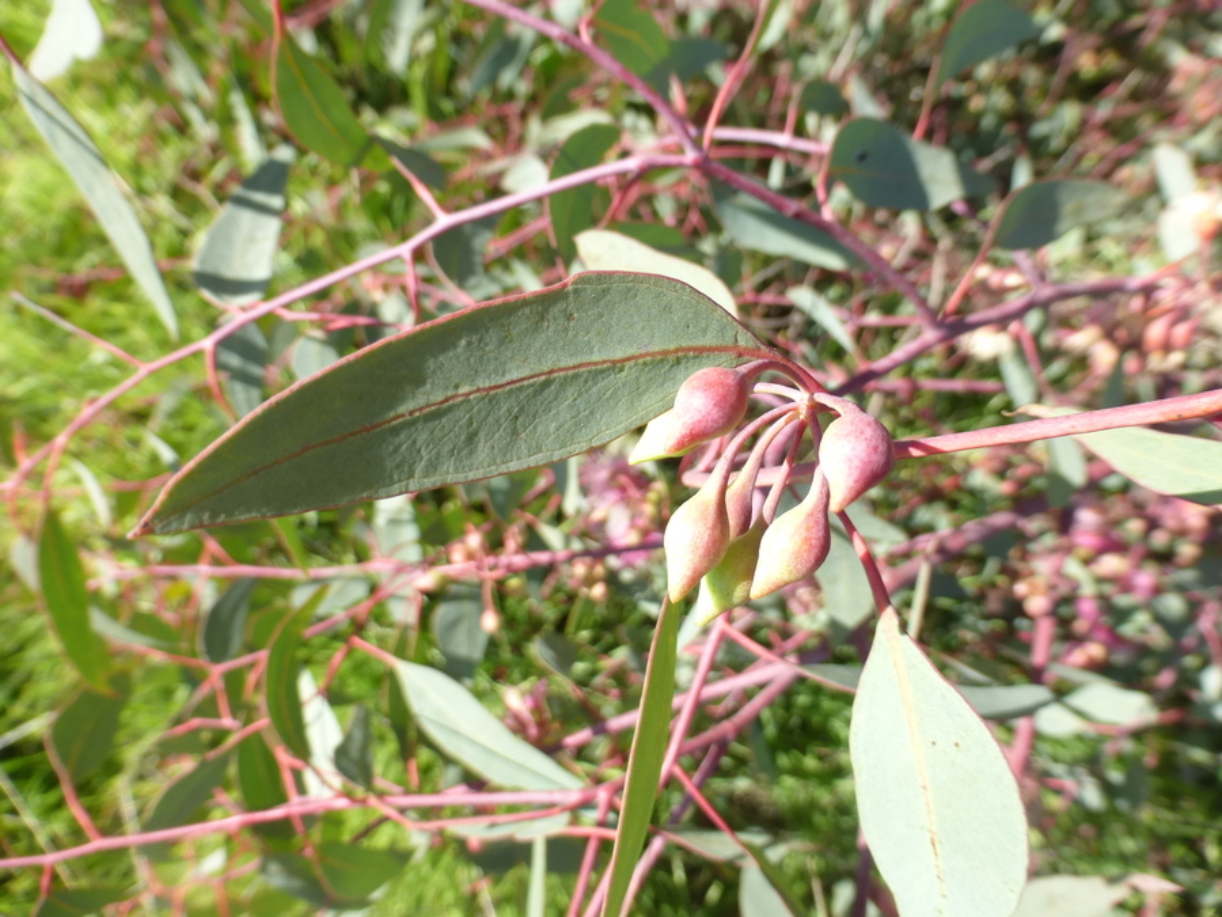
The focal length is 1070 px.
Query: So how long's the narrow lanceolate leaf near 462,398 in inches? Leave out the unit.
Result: 3.1
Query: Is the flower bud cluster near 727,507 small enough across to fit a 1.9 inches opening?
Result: yes
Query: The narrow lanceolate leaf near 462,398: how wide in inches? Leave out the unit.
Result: 0.8
